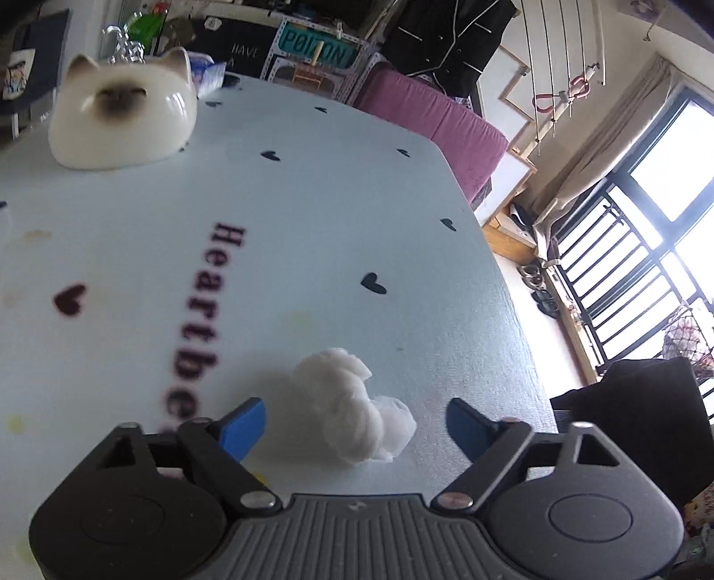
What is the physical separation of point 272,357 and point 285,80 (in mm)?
1489

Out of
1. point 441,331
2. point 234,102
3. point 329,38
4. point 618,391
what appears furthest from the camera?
point 329,38

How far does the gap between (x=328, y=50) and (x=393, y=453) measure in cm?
157.3

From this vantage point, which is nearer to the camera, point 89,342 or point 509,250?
point 89,342

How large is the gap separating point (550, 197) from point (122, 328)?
274.2cm

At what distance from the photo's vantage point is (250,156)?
1.109 feet

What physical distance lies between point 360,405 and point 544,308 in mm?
2270

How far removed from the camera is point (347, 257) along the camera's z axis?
0.30 meters

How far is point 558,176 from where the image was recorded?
2.04 metres

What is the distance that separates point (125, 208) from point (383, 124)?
544 mm

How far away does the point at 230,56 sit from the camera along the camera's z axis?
1.09 m

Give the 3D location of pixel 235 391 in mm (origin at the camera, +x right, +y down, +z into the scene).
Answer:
(-73, 40, 190)

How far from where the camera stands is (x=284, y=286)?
0.25 metres

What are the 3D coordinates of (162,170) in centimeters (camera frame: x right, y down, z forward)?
(-19.4, -15.5, 26.8)

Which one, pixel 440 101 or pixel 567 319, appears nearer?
pixel 440 101

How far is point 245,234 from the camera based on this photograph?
267mm

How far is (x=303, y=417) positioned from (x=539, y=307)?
227.4 cm

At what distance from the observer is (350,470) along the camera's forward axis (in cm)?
19.1

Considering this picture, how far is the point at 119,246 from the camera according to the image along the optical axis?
0.671ft

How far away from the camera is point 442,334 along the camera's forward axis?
0.982 feet

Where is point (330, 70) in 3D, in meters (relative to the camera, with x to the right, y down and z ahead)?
(-0.110, -1.132, 1.169)

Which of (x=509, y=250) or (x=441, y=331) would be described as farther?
(x=509, y=250)

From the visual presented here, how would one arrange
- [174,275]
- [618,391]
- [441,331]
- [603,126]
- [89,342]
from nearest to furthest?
1. [89,342]
2. [174,275]
3. [441,331]
4. [618,391]
5. [603,126]
